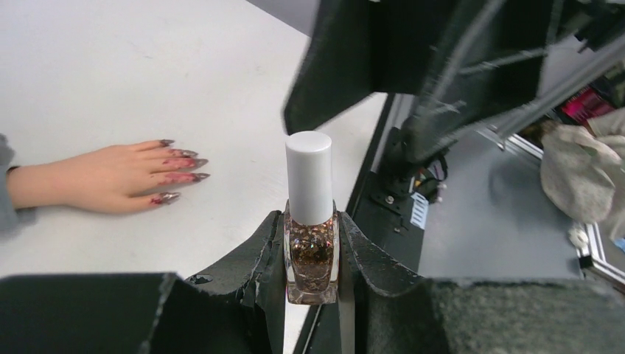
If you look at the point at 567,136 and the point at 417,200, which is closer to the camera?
the point at 417,200

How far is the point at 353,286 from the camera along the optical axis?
3.20 inches

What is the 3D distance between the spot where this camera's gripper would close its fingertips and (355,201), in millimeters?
405

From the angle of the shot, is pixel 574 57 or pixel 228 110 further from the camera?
pixel 574 57

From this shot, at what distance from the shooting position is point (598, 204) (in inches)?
27.17

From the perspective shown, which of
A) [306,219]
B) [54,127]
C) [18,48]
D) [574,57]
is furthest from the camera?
[574,57]

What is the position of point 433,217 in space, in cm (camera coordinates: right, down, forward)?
(21.9, 7.1, 59.7)

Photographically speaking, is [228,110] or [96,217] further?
[228,110]

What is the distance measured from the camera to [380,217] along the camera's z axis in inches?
21.46

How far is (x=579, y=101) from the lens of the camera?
82.56 inches

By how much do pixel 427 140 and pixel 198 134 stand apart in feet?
1.490

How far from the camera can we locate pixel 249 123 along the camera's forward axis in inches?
21.52

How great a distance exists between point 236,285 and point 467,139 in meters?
0.796

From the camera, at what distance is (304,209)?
0.113 meters

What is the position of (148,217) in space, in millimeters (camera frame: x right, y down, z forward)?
(-218, 48, 413)

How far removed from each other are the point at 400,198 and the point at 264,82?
0.333 m

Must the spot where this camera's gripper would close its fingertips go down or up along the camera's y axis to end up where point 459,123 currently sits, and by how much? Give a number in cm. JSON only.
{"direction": "up", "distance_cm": 4.0}

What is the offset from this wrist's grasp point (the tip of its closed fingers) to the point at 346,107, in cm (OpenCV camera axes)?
(1.7, -5.7, 2.0)

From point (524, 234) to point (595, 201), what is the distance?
190mm

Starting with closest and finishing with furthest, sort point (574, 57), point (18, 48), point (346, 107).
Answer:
point (346, 107) < point (18, 48) < point (574, 57)

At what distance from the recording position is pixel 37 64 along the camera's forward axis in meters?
0.463

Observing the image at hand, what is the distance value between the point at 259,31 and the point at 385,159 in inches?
14.92

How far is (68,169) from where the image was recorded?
360mm

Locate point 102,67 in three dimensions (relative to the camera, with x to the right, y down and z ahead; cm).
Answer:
(-33.7, -17.8, 49.9)

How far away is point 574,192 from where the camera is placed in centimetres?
70.7

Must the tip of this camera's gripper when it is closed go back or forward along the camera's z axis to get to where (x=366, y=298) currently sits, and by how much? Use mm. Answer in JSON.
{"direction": "back", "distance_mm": 85}

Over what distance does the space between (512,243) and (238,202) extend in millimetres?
545
